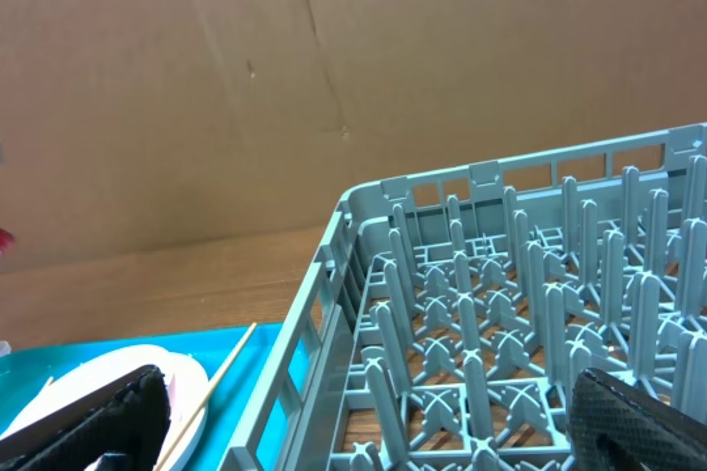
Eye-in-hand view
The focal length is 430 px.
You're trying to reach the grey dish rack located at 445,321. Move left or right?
Right

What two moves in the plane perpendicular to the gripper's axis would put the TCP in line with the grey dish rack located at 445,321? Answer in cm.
6.5 centimetres to the right, 14.9 centimetres down

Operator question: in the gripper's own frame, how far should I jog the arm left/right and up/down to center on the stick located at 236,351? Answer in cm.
11.8 centimetres to the left, 17.8 centimetres down

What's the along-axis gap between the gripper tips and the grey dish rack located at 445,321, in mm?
231 millimetres

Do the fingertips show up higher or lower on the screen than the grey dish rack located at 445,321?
Lower

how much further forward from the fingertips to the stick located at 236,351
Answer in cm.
22.4 centimetres

